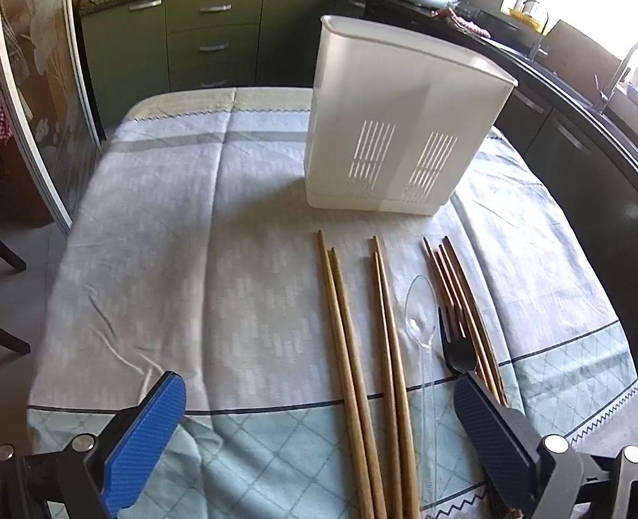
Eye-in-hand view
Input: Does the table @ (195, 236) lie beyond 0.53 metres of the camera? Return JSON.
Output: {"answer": false}
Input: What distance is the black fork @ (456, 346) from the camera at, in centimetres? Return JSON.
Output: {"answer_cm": 22.1}
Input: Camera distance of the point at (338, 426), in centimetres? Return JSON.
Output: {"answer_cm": 18.2}
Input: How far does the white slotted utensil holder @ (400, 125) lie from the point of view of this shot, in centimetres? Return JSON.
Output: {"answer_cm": 21.7}
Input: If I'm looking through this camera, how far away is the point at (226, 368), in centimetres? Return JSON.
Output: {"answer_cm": 19.3}
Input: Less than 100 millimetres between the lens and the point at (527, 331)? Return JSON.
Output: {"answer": false}
